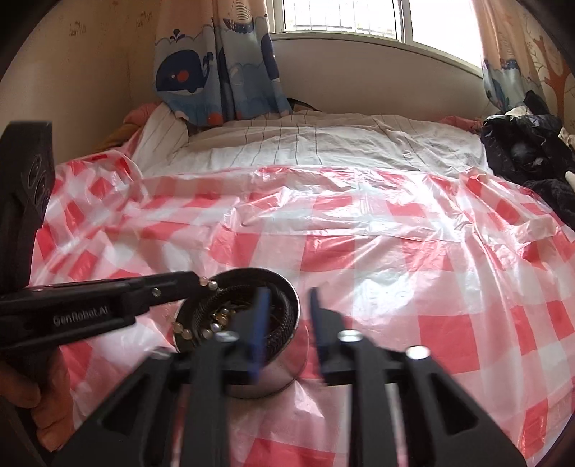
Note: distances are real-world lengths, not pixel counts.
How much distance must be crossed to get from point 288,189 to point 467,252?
0.287 meters

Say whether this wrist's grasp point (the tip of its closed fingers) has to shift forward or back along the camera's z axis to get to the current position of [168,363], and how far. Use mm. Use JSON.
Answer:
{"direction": "back", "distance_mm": 70}

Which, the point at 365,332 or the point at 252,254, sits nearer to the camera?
the point at 365,332

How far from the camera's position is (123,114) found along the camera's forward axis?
2.492 feet

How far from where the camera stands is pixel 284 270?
0.227m

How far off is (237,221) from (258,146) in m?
0.393

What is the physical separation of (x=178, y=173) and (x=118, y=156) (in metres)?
0.184

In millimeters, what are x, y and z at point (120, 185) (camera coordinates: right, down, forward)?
(-425, -137, 422)

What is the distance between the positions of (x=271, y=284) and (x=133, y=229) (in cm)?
23.7

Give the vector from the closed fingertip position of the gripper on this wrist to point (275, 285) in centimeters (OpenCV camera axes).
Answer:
(-1.1, -0.3, 3.4)

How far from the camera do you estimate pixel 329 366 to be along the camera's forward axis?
0.216 feet

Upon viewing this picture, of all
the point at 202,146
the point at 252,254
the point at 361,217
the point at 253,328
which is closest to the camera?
the point at 253,328

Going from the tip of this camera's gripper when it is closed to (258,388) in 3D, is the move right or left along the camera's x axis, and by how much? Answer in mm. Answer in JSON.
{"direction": "left", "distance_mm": 21}

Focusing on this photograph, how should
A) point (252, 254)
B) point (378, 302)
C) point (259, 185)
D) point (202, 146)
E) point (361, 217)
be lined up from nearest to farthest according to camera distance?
point (378, 302), point (252, 254), point (361, 217), point (259, 185), point (202, 146)

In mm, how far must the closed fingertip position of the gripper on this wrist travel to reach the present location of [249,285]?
56

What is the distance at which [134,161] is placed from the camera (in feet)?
1.536

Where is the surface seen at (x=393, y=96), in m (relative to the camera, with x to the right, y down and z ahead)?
(0.462, -0.639, 0.751)

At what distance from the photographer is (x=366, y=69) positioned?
702mm

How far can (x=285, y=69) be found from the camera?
29.12 inches

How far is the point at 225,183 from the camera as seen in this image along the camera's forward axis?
38.2cm

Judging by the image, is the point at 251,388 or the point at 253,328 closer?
the point at 253,328

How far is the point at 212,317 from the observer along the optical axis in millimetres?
161

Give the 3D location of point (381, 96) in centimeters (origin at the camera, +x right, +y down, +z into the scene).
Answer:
(40.6, -63.3, 76.0)

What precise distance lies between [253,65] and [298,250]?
0.822m

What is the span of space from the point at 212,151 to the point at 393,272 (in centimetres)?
62.0

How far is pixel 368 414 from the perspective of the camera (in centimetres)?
4.1
